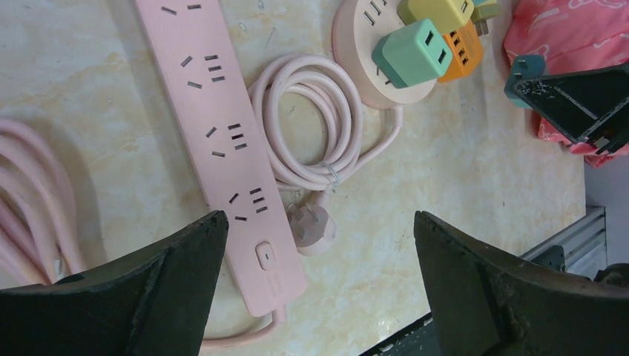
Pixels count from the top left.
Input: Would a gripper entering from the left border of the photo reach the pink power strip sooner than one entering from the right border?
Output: yes
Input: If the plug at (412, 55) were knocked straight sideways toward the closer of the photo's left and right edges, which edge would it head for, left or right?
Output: right
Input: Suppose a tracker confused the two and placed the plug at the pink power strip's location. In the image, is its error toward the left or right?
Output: left
